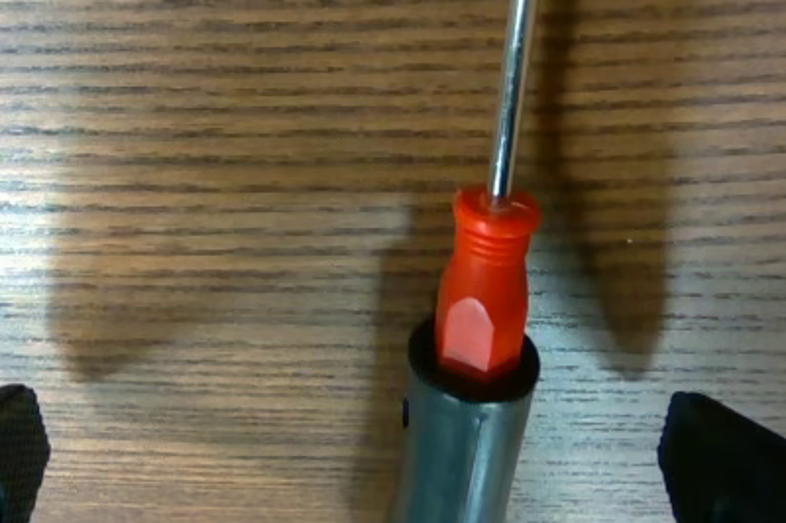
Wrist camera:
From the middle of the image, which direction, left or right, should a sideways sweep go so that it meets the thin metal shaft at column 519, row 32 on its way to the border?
Right.

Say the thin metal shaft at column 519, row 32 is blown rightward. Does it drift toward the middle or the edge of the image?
The edge.

